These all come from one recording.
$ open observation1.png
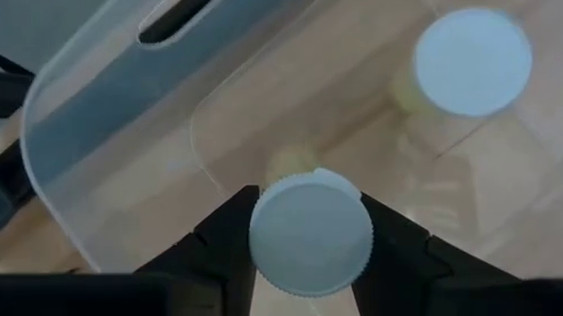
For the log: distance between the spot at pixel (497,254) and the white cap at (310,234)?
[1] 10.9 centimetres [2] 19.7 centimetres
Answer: 1
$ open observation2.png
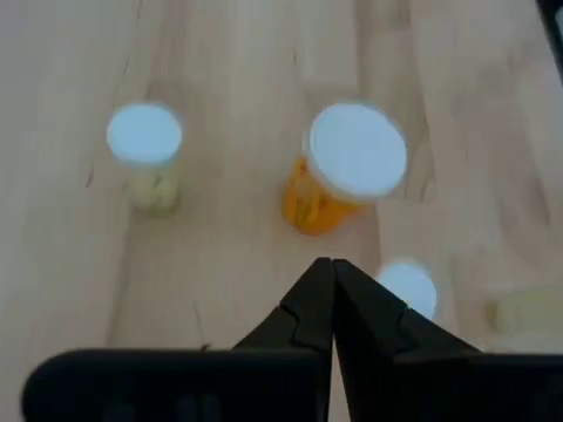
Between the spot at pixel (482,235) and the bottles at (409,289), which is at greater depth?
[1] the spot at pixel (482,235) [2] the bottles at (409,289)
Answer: 1
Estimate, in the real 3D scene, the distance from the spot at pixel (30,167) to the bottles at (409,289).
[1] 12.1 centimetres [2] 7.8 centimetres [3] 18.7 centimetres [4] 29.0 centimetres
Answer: 3
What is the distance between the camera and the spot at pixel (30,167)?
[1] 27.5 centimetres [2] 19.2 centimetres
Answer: 2
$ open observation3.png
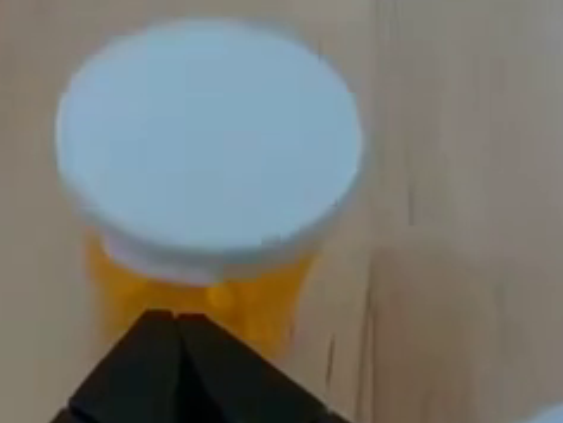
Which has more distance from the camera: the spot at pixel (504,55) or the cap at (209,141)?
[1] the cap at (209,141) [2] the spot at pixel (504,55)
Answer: 2
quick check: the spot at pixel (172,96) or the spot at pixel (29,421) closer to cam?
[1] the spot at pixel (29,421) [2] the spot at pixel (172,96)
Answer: 2
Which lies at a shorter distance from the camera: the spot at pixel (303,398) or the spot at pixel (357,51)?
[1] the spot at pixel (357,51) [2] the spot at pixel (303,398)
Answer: 2
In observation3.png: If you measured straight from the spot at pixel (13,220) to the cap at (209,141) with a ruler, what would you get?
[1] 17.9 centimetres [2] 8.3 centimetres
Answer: 2
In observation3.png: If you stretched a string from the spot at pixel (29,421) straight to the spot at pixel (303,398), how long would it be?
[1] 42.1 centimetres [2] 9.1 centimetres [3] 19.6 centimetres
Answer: 2
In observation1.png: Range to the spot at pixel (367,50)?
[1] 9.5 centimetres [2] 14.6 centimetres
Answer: 2
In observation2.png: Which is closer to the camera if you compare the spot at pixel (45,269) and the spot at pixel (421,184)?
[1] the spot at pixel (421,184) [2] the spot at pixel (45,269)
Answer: 2
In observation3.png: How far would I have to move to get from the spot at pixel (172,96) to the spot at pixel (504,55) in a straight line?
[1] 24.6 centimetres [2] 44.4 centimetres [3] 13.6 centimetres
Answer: 3
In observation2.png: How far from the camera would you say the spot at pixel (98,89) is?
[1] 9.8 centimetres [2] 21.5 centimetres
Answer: 2
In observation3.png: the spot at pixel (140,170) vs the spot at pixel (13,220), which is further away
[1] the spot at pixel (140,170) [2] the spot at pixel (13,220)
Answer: 2
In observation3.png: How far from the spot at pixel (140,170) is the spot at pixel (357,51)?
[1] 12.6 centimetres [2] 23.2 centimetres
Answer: 1
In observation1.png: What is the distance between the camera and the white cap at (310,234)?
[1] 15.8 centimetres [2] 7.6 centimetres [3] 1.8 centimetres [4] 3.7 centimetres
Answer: 2
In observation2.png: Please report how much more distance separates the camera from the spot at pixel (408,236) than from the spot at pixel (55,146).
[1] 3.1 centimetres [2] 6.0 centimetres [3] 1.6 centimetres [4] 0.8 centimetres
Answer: 1
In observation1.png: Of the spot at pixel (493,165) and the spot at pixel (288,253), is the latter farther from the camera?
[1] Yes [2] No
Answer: 2
